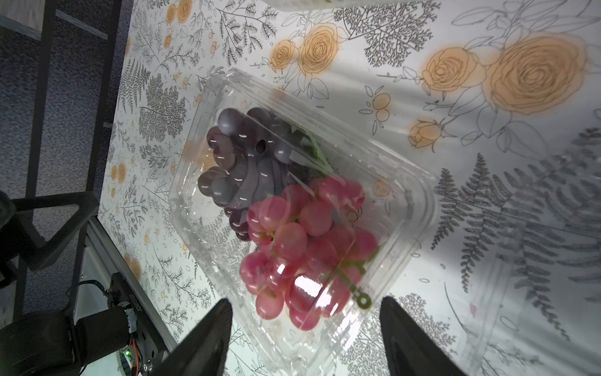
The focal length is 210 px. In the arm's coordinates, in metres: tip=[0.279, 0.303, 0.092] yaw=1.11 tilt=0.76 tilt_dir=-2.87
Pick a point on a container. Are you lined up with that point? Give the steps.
Container: at (380, 205)
Spot straight below the gripper: (359, 267)
Offset right in the picture: about 0.017 m
Offset up in the picture: about 0.044 m
Picture right, in the arm's axes = (cos(yaw), sin(yaw)) = (cos(1.11), sin(1.11)) = (0.445, 0.896)
Picture up, in the arm's axes = (-sin(yaw), cos(yaw)) = (-0.896, 0.445)
Move = offset right * picture right + offset up * picture up = 0.017 * (0.445, 0.896) + 0.044 * (-0.896, 0.445) = (-0.032, 0.035) m
Goal = tip + move = (0.279, 0.303) + (-0.032, 0.035) = (0.247, 0.338) m
Length of the move = sqrt((-0.032)^2 + 0.035^2) = 0.047 m
Lined up (within 0.02 m)? 0.047 >= 0.02, so no
